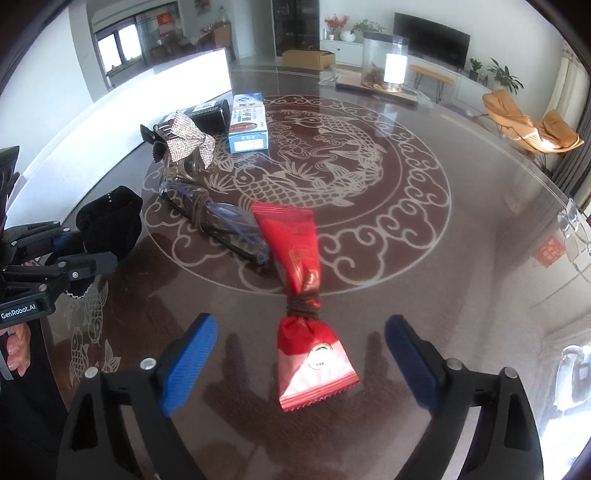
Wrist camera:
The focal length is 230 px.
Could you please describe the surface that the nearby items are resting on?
A glossy brown table with an ornate circular pattern
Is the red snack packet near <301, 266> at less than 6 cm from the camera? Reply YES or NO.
NO
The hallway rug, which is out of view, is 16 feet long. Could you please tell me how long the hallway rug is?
The hallway rug is 16 feet long.
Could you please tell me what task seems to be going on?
Picking up a tied packet with a gripper
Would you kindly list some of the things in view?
Red packet, blue and white box, glasses, patterned bow, chair, television, plants
